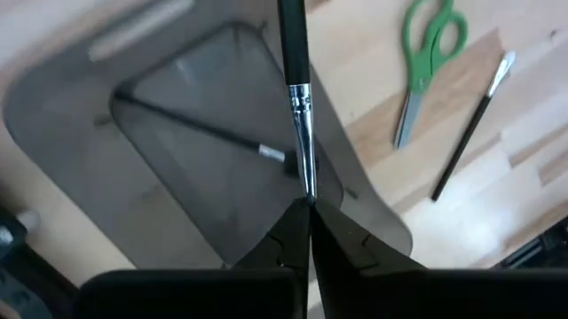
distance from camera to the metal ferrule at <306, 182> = 0.098 m
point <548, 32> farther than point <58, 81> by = 0.065 m
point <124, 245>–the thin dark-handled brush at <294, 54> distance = 0.214 m
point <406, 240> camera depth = 0.284 m
